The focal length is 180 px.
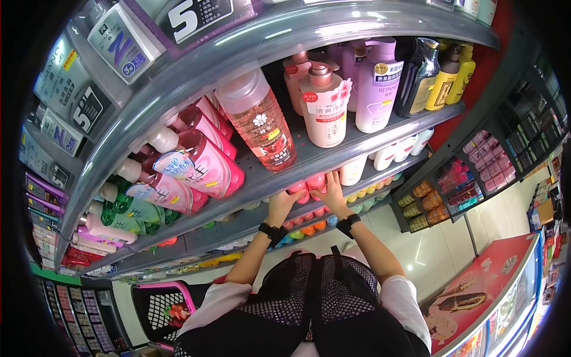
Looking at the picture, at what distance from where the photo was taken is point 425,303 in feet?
3.038

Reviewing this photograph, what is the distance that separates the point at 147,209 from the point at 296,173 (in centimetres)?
33.0

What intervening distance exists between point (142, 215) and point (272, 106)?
1.137 ft

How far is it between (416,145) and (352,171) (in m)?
0.298

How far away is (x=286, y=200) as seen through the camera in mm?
501

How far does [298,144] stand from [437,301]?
4.953ft

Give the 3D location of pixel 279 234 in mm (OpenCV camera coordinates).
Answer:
(-49, 137, 489)

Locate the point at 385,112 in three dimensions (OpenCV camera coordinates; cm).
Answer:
(17.1, -13.9, 30.4)

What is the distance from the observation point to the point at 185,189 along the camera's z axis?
298 millimetres

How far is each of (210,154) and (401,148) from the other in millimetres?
598

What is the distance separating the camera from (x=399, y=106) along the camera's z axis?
349mm

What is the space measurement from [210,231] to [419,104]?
0.848 metres

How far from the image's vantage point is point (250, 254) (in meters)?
0.423

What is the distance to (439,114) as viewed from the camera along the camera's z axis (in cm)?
34.7

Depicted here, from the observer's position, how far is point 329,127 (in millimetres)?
302

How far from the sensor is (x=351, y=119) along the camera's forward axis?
1.186 ft

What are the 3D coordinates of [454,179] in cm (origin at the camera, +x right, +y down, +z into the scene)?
(65.8, -2.0, 55.1)

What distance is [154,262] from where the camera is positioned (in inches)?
30.28
